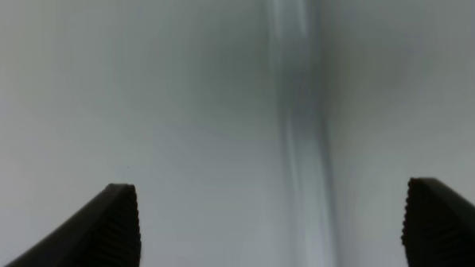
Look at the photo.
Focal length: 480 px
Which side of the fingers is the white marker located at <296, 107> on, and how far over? 1 centimetre to the right.
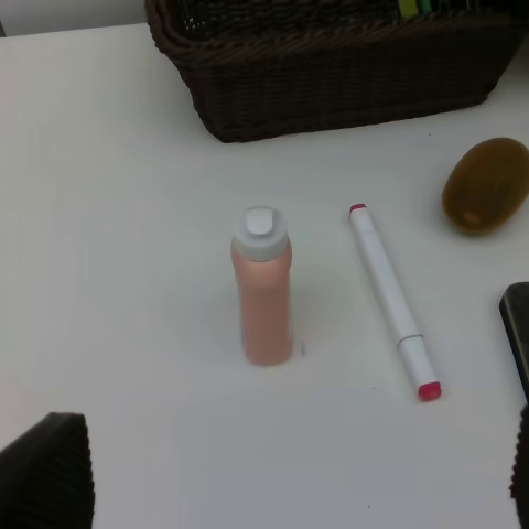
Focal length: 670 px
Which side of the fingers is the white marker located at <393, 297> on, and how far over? 7 centimetres to the right.
